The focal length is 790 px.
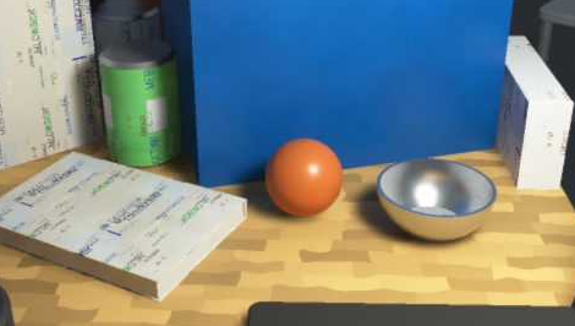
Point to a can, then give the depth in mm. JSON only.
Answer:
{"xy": [141, 102], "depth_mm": 729}

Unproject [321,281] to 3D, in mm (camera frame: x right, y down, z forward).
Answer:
(25, 90, 612)

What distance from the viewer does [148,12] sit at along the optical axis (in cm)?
84.9

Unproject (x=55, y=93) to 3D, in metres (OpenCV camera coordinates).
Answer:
(-0.229, -0.068, 0.766)

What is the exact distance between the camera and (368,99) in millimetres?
738

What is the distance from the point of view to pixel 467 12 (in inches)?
28.55

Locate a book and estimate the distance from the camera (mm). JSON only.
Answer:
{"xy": [114, 223], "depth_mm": 646}

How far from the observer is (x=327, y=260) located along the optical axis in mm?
636

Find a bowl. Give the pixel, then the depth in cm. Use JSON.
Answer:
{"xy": [436, 196], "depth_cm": 70.3}

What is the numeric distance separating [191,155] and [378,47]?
0.205 m

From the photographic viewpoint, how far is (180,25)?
72.0 cm

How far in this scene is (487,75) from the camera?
2.502ft

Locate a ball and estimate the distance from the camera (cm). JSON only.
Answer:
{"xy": [304, 177], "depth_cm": 65.2}

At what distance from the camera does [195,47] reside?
2.184ft

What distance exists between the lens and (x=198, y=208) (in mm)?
667
